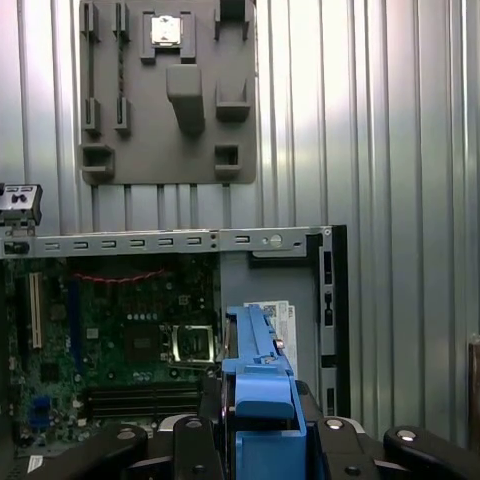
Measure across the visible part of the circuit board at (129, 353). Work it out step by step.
Real size ≈ 24.1 cm
Edge pixels: (9, 358), (215, 351)
Size in the image = √((215 − 9)² + (358 − 351)²) = 206 px
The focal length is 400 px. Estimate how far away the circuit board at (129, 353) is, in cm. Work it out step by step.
Distance = focal length × real size ÷ size in the image = 400 × 24.1 ÷ 206 = 46.8 cm
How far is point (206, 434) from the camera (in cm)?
10.4
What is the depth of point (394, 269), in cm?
48.7
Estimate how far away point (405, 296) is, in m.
0.488
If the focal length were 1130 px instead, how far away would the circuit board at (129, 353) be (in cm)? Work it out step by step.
Distance = focal length × real size ÷ size in the image = 1130 × 24.1 ÷ 206 = 132.2 cm
